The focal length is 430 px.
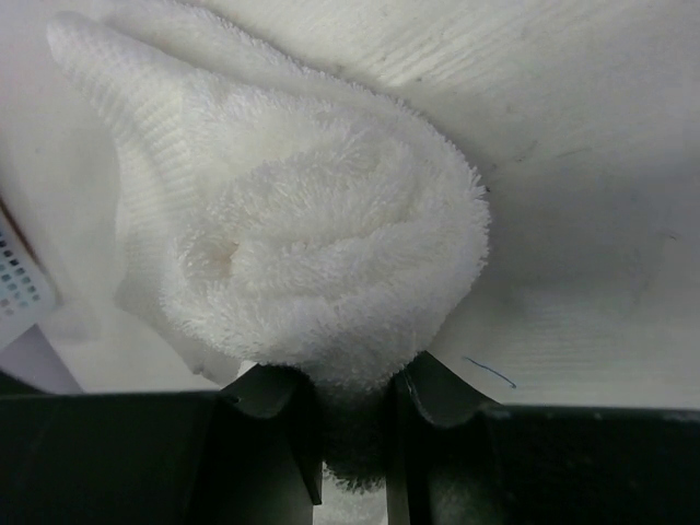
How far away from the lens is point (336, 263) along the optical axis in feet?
0.352

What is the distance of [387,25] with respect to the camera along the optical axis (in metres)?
0.135

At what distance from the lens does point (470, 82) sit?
129 millimetres

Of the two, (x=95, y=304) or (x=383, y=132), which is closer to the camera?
(x=383, y=132)

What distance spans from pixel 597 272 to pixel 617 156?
36 millimetres

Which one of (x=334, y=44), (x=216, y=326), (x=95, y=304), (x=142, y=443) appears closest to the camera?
(x=142, y=443)

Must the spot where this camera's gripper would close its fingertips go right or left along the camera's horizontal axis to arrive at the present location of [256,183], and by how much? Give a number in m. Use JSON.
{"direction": "left", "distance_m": 0.029}

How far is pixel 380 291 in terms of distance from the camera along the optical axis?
0.344ft

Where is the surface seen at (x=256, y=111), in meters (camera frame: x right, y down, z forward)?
(-0.035, -0.054, 0.147)

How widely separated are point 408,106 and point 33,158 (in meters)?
0.342

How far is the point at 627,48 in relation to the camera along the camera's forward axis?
10.5 centimetres

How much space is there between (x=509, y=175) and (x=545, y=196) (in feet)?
0.042

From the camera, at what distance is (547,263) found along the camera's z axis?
14.2 cm

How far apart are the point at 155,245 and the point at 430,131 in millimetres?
136

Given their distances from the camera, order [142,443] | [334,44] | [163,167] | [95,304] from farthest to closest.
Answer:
[95,304] > [163,167] > [334,44] > [142,443]

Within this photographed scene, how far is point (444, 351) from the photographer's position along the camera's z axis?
7.33 inches

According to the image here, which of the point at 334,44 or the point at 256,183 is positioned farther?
the point at 334,44

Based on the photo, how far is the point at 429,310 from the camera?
0.108m

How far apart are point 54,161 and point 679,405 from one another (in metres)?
0.403

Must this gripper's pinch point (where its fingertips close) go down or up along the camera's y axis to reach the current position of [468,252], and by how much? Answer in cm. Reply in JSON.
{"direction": "up", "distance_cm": 2.3}

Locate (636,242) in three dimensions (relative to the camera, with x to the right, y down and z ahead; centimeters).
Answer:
(8.0, -0.8, 12.4)

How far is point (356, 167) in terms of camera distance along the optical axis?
4.99 inches

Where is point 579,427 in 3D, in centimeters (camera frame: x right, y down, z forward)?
(1.7, 1.2, 3.2)

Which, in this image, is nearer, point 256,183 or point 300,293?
point 300,293

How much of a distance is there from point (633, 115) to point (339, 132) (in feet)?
0.265

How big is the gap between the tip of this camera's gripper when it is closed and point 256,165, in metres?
0.064

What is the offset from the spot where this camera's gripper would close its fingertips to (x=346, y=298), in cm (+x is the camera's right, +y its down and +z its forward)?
(-0.2, -1.1, -4.7)
